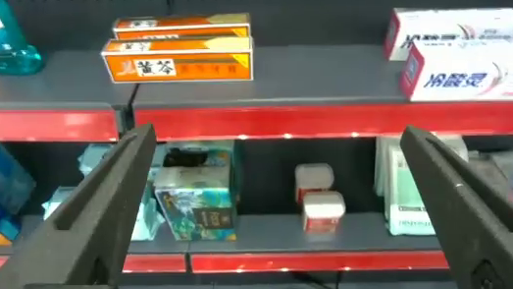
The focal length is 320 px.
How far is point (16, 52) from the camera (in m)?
0.41
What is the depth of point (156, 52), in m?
0.40
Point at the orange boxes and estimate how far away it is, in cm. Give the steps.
Pixel: (179, 50)
Edge pixels: (105, 61), (252, 58)
Span in pixels = sqrt((252 - 105)**2 + (61 - 58)**2) = 147 px
Physical span ~ 18.4 cm
Depth = focal length * physical span / span in pixels = 320 * 18.4 / 147 = 40.1 cm
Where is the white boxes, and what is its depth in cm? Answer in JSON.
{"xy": [483, 55], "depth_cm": 34.5}
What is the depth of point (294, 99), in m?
0.39
